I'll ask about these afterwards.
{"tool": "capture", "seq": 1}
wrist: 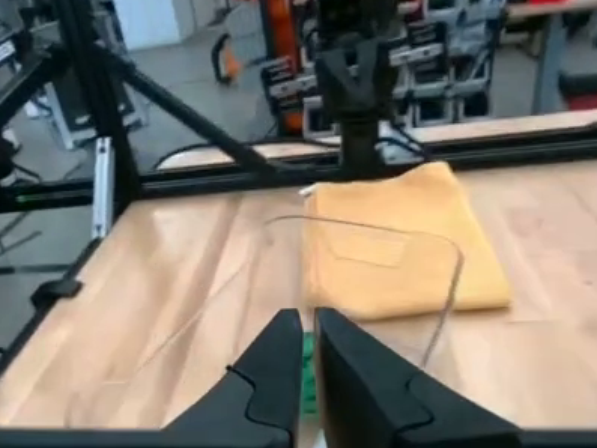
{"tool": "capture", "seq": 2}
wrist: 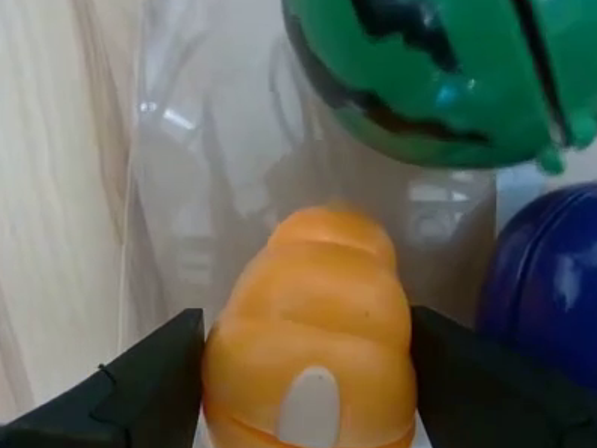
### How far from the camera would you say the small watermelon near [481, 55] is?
About 5.7 cm

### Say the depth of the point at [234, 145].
About 11.9 cm

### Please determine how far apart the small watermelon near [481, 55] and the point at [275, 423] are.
About 6.3 cm

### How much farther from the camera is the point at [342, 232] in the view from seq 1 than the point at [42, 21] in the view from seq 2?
44.0 cm

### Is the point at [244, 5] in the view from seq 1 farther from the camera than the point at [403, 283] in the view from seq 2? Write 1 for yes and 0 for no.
1

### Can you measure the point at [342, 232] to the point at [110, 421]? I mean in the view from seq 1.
About 31.0 cm

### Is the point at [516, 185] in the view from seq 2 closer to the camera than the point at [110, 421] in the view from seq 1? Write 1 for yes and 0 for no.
1

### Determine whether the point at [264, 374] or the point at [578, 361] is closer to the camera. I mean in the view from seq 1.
The point at [264, 374]

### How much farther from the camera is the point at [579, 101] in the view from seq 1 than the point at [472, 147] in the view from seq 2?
234.9 cm

